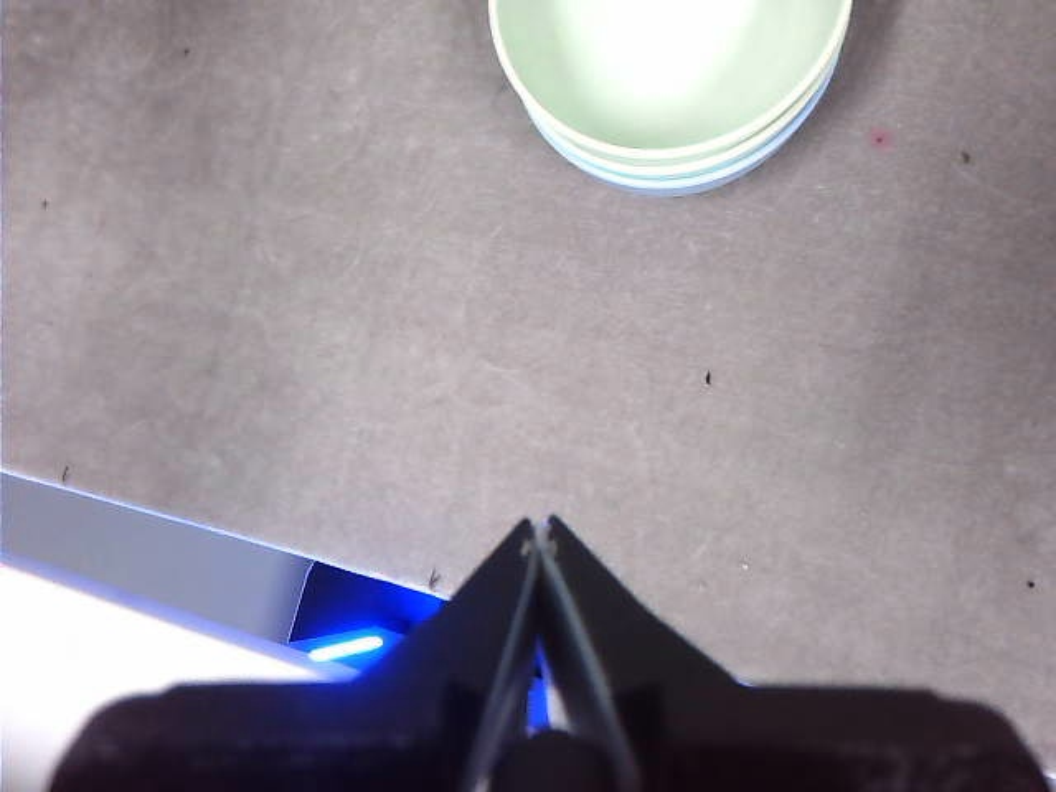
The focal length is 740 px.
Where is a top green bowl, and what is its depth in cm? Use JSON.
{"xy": [657, 81], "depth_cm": 36.3}
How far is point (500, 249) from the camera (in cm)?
37.5
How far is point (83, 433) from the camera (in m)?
0.413
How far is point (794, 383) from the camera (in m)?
0.338
